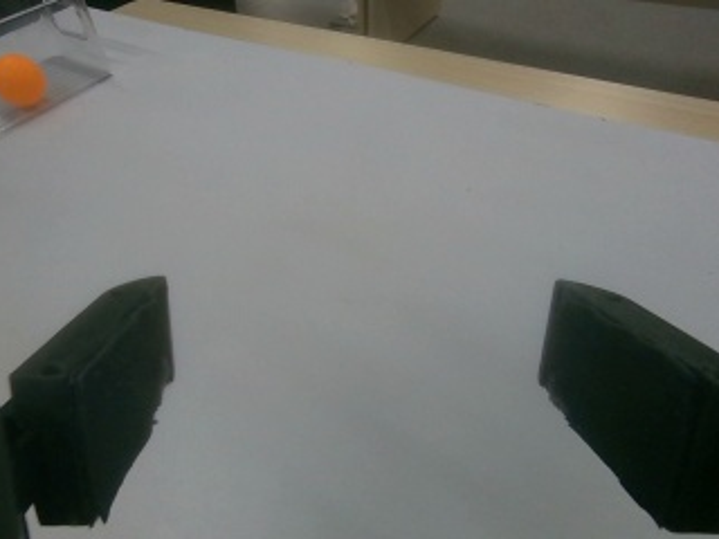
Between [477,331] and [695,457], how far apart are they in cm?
16.0

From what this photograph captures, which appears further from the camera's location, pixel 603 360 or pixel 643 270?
pixel 643 270

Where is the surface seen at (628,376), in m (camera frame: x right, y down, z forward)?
(0.042, 0.017, 0.080)

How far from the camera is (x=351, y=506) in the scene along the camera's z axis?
178 mm

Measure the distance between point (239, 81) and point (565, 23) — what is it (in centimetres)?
195.0

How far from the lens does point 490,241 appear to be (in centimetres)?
27.0

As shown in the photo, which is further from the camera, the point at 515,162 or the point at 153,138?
the point at 153,138

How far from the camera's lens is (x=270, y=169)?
0.32m

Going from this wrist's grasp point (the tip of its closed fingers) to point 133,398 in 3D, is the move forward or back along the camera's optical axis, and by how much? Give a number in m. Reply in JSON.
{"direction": "back", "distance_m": 0.038}

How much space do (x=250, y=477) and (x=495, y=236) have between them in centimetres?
17.4

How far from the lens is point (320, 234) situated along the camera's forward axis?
10.84 inches

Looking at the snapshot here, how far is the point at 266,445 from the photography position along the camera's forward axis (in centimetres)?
19.3

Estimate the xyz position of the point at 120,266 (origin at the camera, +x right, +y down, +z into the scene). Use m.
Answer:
(-0.134, -0.002, 0.260)

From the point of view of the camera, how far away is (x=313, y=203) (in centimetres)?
29.4

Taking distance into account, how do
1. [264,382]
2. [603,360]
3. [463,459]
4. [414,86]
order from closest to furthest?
[603,360]
[463,459]
[264,382]
[414,86]

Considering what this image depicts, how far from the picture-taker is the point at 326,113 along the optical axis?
0.36 metres

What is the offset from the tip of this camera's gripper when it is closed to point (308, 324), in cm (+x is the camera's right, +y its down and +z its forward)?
(-2.2, 1.8, 12.0)

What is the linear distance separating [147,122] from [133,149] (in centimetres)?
3.8

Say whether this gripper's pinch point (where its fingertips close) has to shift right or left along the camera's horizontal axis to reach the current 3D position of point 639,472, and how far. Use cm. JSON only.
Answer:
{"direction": "right", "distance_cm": 4.5}

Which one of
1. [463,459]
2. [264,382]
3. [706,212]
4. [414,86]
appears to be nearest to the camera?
[463,459]

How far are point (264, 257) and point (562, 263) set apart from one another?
15.5 centimetres

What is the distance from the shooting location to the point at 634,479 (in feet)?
0.26

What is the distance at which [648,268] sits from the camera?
0.26m

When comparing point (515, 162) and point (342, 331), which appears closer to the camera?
point (342, 331)

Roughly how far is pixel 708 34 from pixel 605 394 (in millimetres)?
2260

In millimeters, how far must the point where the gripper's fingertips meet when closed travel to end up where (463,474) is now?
109

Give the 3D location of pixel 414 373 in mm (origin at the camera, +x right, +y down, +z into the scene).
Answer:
(23, 45, 215)
